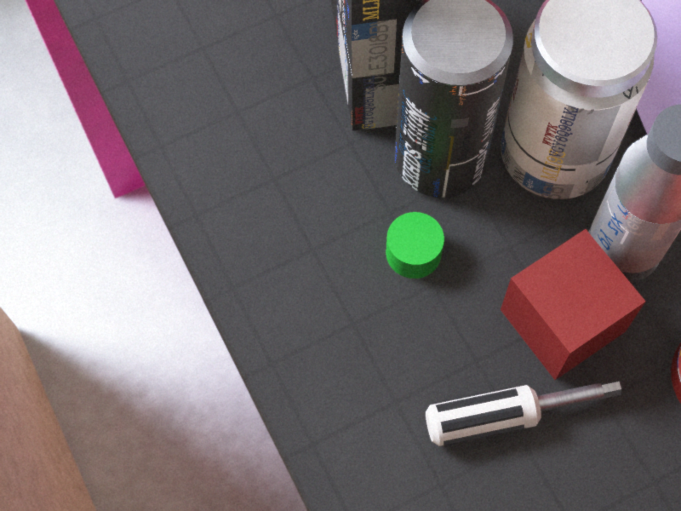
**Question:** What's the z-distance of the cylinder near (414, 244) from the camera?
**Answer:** about 64.5cm

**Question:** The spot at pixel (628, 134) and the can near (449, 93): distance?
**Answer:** about 17.3cm

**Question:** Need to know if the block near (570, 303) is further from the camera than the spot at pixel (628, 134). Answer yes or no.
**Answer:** no

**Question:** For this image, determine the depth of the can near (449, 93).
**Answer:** about 56.5cm

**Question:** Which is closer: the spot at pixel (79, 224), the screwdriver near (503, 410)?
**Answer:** the screwdriver near (503, 410)

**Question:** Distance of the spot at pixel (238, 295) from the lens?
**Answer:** about 65.8cm

